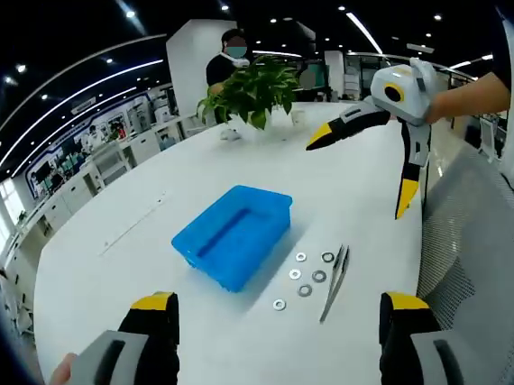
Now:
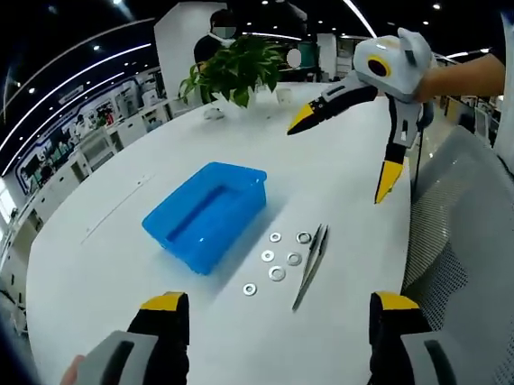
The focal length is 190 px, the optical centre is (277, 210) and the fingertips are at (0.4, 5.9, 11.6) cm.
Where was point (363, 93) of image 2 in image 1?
[378, 116]
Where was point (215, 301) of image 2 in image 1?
[247, 315]
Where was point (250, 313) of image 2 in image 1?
[279, 326]
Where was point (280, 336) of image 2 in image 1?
[308, 347]
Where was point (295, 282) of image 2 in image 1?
[321, 298]
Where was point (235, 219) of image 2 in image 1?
[264, 240]
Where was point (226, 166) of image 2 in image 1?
[253, 190]
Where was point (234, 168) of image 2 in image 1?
[261, 192]
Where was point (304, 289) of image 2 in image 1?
[329, 303]
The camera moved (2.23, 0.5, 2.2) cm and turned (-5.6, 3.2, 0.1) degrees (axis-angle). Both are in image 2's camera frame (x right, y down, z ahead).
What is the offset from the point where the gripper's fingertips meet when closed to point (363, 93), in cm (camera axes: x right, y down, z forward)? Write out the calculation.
Match in image 1: (378, 116)
Lens distortion: too large to triangulate
Depth ≈ 18.7 cm
Right of the camera ≈ 10.8 cm
Down from the camera ≈ -14.6 cm
Offset = (right, down, depth) − fingertips = (10.8, -14.6, 18.7) − (0.4, 5.9, 11.6) = (10.4, -20.5, 7.1) cm
Would closing now pinch that exact spot? no
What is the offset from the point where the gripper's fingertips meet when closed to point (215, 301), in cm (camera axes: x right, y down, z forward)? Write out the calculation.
Match in image 1: (247, 315)
Lens distortion: too large to triangulate
Depth ≈ 19.3 cm
Right of the camera ≈ -7.1 cm
Down from the camera ≈ 10.5 cm
Offset = (right, down, depth) − fingertips = (-7.1, 10.5, 19.3) − (0.4, 5.9, 11.6) = (-7.5, 4.6, 7.7) cm
Would closing now pinch that exact spot? no
